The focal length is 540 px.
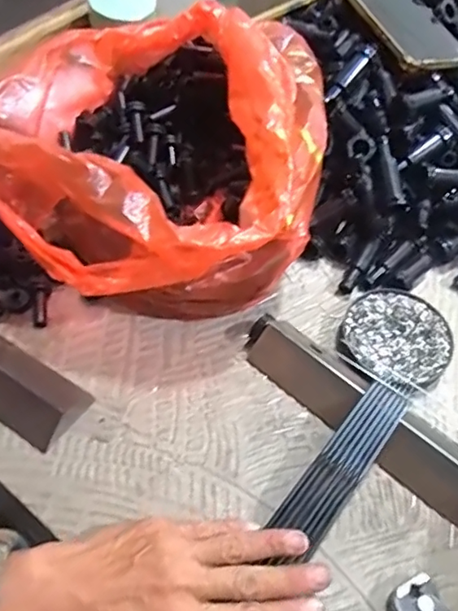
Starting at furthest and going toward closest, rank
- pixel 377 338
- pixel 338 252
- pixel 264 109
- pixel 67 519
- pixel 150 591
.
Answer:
pixel 338 252 → pixel 377 338 → pixel 264 109 → pixel 67 519 → pixel 150 591

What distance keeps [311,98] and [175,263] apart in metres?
0.197

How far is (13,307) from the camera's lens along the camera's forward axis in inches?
17.37

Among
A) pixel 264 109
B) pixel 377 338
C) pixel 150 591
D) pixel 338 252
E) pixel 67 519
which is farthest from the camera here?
pixel 338 252

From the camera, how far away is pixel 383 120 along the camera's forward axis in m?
0.490

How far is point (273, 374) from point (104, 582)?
0.182m

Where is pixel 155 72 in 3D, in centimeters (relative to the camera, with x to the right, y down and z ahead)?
(-7.2, -22.9, 52.6)

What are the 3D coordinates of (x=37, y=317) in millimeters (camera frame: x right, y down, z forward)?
(-152, 9, 433)

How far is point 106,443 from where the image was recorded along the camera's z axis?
1.262 feet

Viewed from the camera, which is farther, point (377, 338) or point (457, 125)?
point (457, 125)

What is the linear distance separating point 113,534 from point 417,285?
0.321 metres

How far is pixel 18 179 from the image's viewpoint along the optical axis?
15.25 inches

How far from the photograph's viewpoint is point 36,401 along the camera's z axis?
0.381m

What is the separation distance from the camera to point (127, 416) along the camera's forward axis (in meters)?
0.397

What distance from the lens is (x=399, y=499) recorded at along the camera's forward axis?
37.0cm

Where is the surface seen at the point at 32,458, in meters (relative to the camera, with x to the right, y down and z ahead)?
(-0.136, 0.105, 0.378)

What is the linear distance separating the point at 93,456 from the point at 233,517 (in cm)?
10.4

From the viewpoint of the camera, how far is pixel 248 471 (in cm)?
37.6

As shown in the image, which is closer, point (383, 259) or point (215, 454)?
point (215, 454)

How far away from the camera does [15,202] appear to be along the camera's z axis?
401mm

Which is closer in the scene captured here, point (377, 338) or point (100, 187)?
point (100, 187)

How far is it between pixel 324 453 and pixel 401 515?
6.6 centimetres

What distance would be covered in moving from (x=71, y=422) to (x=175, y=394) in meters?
0.076
